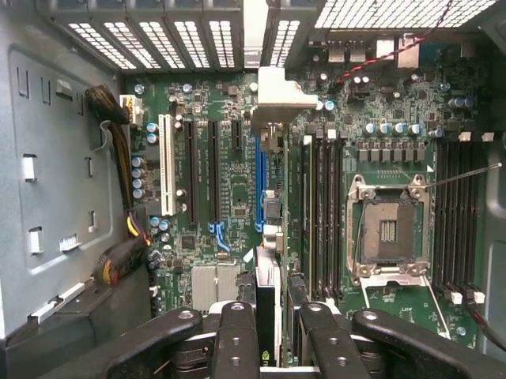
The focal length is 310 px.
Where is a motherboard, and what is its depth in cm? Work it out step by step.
Location: (382, 238)
Endpoints: (132, 170), (483, 199)
Apparent span = √((483 − 132)² + (199 − 170)²) = 352 px
True span ≈ 31.9 cm
Distance from the camera = focal length × true span ÷ apparent span = 310 × 31.9 ÷ 352 = 28.1 cm
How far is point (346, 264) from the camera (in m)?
0.286
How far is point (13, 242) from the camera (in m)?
0.147
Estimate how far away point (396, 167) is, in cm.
28.0
